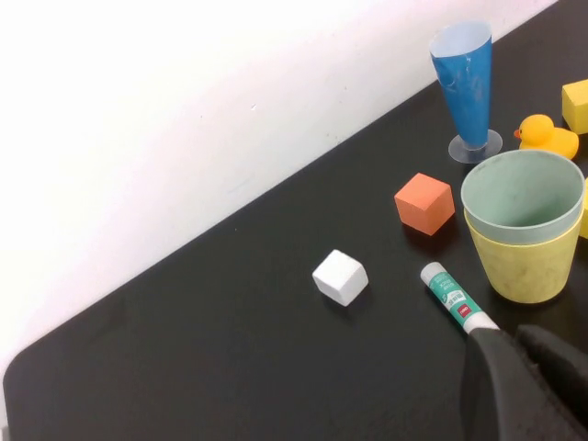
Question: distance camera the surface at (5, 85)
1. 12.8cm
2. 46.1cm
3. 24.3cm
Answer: 2

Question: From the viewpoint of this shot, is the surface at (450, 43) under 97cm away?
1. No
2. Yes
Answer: 2

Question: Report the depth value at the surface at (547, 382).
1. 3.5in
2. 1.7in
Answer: 1

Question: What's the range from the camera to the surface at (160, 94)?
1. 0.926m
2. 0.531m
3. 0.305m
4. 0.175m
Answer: 2

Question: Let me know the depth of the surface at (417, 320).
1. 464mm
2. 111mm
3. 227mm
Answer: 1

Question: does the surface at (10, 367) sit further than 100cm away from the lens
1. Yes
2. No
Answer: 2

